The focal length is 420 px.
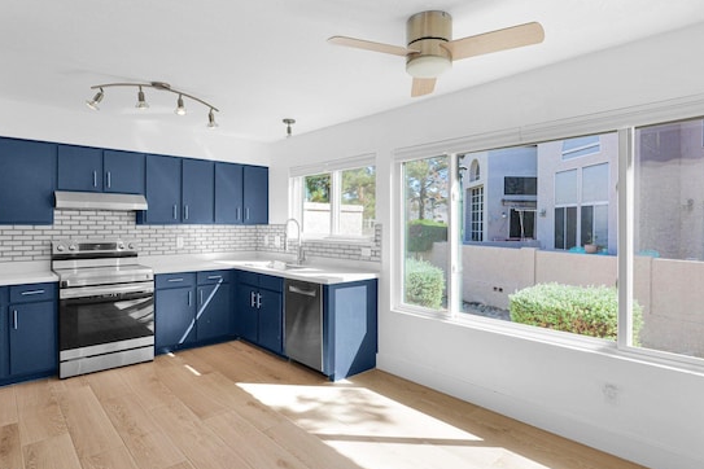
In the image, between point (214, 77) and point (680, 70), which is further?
point (214, 77)

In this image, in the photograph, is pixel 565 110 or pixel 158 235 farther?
pixel 158 235

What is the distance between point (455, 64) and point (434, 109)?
0.76 meters

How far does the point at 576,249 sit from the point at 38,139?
4.68 metres

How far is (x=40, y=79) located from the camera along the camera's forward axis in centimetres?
321

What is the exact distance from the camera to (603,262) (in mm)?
2688

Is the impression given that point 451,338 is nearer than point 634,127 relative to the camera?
No

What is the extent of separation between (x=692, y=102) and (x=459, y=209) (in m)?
1.68

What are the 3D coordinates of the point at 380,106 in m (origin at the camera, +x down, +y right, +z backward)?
(-1.15, 0.26, -3.80)

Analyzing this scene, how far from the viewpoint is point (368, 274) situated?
4.02 m

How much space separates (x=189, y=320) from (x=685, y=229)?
4320 mm

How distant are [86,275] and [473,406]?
11.5ft

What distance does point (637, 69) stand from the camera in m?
2.40

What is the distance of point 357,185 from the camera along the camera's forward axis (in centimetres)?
444

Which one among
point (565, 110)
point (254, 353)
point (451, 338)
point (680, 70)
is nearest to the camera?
point (680, 70)

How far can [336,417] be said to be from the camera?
9.98 ft

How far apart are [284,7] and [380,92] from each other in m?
1.43

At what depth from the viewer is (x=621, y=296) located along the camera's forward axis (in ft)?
8.52

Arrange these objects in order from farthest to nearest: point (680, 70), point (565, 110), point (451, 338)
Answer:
point (451, 338)
point (565, 110)
point (680, 70)

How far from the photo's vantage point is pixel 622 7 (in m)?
2.02

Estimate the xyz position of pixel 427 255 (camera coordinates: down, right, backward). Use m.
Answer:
(0.19, 0.67, -3.76)

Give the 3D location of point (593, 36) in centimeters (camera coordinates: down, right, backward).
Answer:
(-111, 136, -234)

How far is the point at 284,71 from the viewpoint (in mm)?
2980
